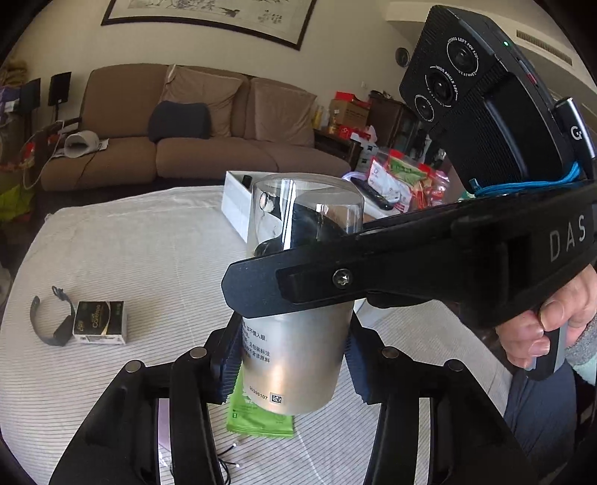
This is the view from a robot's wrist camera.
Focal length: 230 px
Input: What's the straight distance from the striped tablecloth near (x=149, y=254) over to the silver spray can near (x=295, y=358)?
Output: 37.0 cm
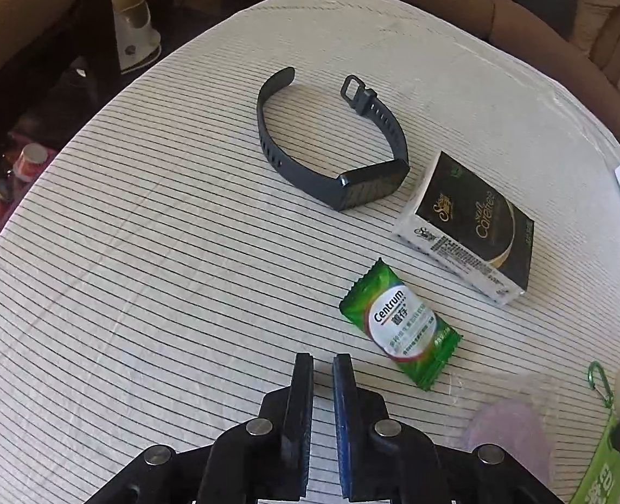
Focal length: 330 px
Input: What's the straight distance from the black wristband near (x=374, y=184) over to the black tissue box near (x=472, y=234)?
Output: 5.3 cm
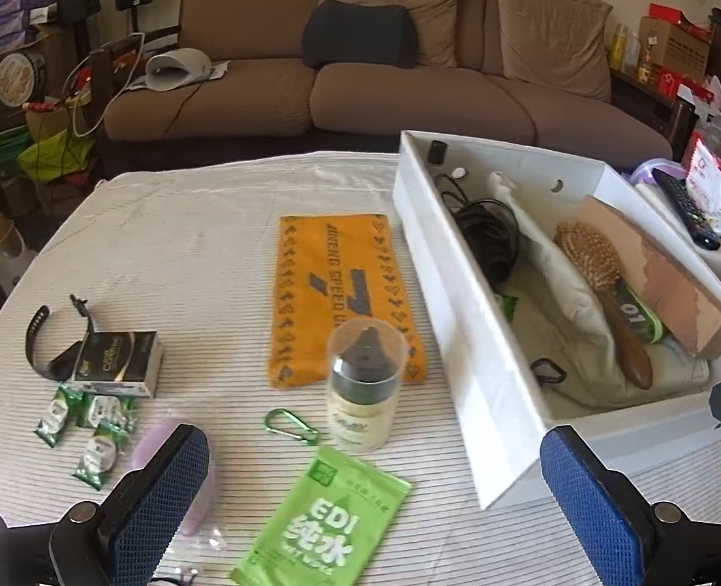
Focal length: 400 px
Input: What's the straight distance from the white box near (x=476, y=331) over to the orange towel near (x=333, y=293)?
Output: 16.9 cm
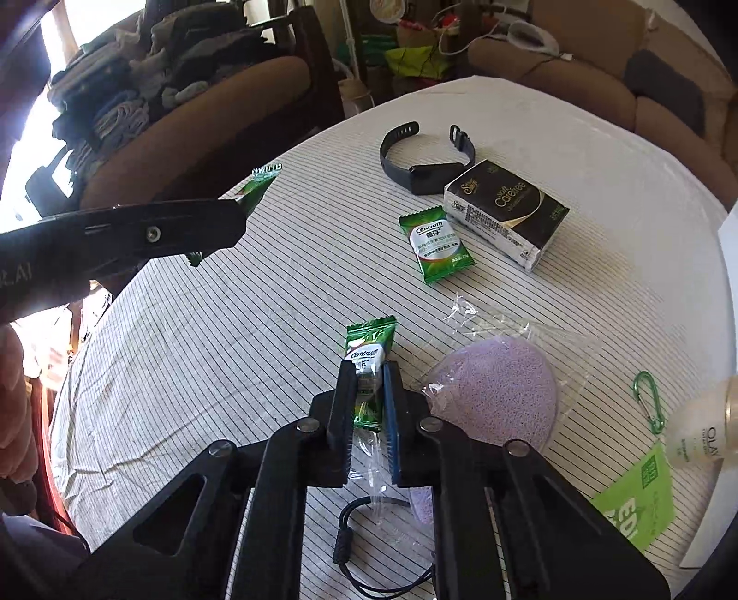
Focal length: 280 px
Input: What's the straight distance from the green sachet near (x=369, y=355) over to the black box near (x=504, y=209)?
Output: 11.6 cm
